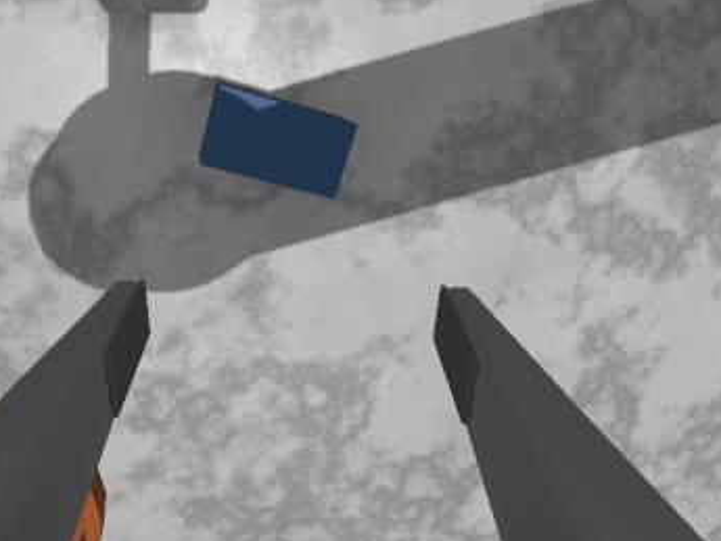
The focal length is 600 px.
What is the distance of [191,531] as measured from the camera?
1.071 feet

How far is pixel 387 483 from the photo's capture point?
34.7cm

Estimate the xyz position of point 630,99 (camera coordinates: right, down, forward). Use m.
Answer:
(0.129, -0.083, 0.302)

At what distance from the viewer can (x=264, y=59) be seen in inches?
9.89

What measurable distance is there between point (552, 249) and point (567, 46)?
0.099m

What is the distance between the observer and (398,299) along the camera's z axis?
30.8cm

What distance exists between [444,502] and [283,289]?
0.166 m

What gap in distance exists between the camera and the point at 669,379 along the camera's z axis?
37.0 cm

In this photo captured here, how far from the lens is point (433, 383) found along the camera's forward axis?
331 millimetres

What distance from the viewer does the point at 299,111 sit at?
0.232 meters

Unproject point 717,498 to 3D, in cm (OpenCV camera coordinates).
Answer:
(22.1, 14.1, 41.4)

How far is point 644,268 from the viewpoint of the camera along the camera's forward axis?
33.9 cm
